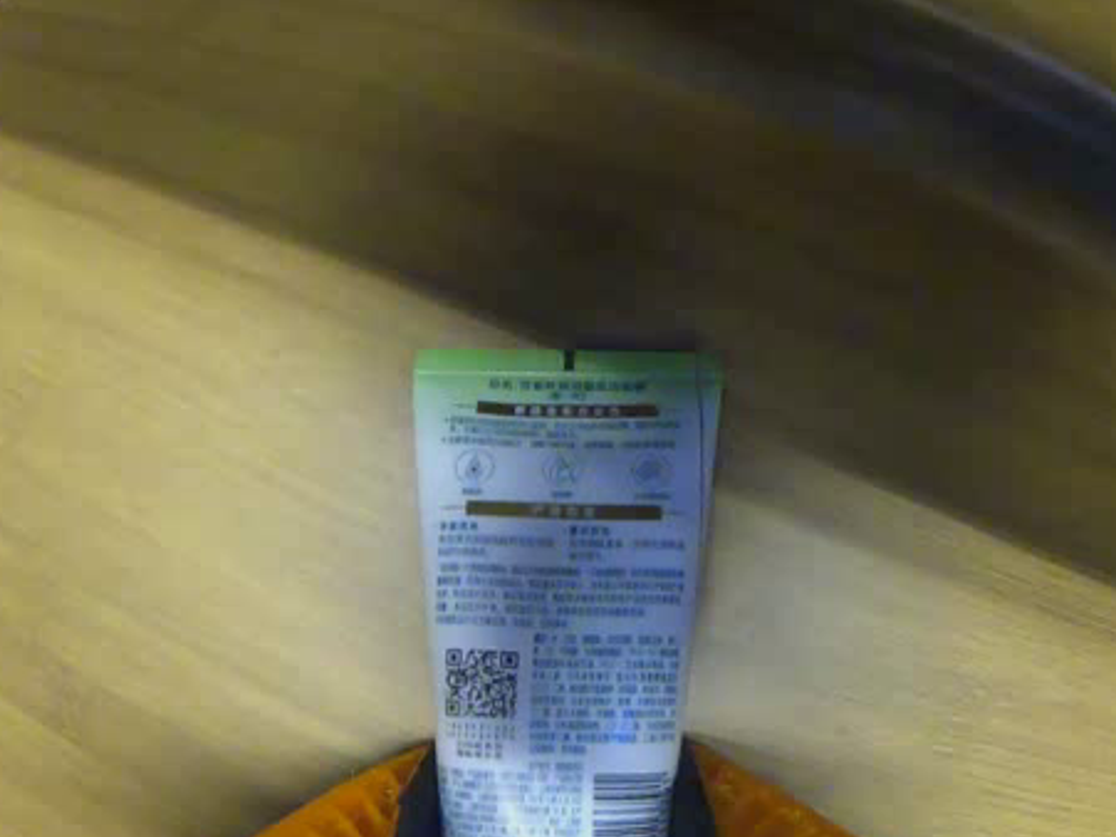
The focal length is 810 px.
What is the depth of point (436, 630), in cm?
13.3
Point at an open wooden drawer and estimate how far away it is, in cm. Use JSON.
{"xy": [16, 511], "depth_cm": 14.4}
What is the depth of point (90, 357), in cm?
14.9
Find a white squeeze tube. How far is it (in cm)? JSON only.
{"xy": [558, 657], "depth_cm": 13.2}
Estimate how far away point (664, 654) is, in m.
0.133
